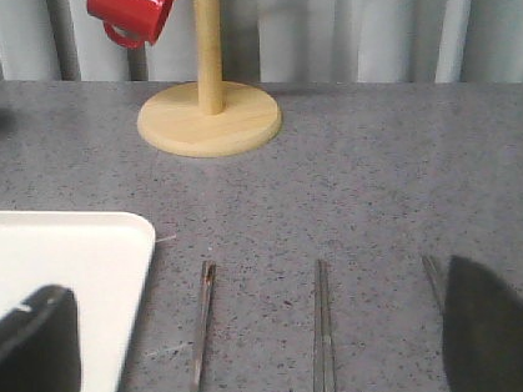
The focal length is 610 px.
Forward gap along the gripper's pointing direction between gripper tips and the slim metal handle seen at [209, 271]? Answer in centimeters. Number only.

29.0

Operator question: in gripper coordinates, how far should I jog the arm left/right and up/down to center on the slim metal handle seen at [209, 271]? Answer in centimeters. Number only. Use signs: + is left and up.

(3.7, -16.3)

